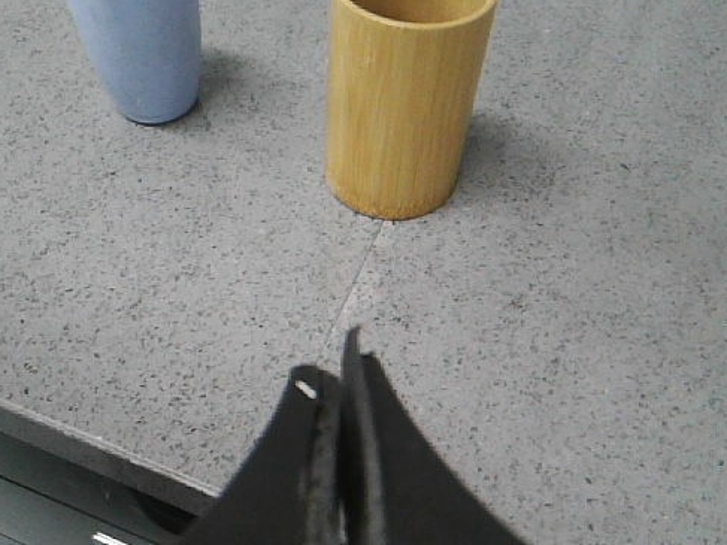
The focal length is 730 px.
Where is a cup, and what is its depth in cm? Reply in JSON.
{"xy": [135, 17], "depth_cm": 40.7}
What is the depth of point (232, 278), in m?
0.397
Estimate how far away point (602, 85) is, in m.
0.515
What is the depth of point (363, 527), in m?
0.079
